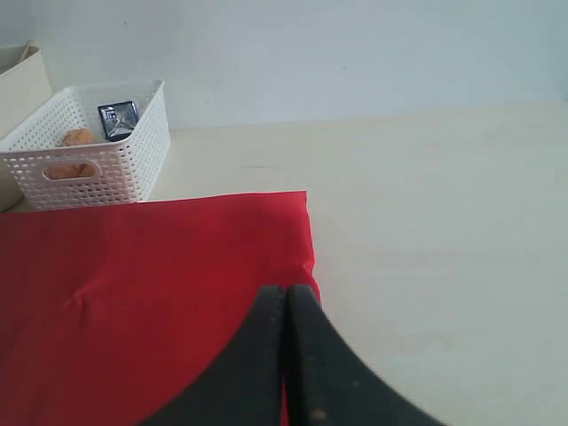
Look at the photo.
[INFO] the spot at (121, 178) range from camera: 47.8 centimeters.
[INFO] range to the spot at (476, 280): 37.2 centimeters.
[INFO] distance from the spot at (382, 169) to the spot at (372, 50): 19.9 centimeters.
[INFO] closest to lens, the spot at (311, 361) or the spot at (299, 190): The spot at (311, 361).
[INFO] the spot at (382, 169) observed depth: 53.9 centimeters.
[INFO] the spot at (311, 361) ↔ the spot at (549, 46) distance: 70.7 centimeters.
